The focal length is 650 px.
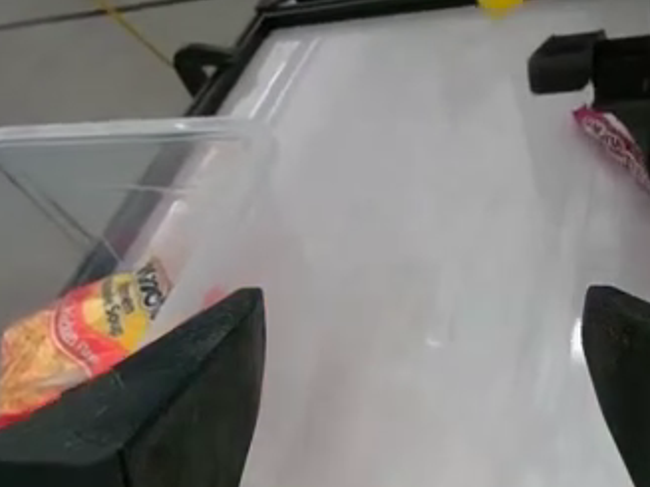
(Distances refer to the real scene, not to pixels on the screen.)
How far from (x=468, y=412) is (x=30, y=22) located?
3880 mm

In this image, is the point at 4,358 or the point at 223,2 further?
the point at 223,2

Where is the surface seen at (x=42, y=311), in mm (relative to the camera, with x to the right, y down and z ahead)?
(-172, 41, 408)

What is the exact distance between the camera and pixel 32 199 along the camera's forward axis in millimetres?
457

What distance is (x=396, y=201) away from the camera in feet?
1.549

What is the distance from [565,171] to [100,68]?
2771 mm

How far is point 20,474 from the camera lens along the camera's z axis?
1.85 inches

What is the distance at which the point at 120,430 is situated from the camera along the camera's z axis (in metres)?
0.064

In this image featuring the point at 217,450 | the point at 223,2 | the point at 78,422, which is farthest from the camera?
the point at 223,2

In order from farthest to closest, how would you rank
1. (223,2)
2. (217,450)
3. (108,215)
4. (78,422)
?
(223,2)
(108,215)
(217,450)
(78,422)

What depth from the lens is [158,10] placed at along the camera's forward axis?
3.049 metres

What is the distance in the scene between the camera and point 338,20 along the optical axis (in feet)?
2.226

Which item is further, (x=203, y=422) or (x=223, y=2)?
(x=223, y=2)

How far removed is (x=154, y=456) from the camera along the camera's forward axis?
6.7cm

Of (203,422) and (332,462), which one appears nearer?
(203,422)

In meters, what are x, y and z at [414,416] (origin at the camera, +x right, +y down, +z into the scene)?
(0.050, 0.096, 0.359)

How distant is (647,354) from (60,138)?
0.379 m

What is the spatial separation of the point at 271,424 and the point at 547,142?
0.270m

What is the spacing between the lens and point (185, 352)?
0.082m

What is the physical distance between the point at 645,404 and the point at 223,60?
2.126 feet

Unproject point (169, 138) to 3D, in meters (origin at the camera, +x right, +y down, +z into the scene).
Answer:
(-0.084, -0.058, 0.354)

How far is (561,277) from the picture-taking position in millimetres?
378

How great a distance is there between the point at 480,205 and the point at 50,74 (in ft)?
9.906
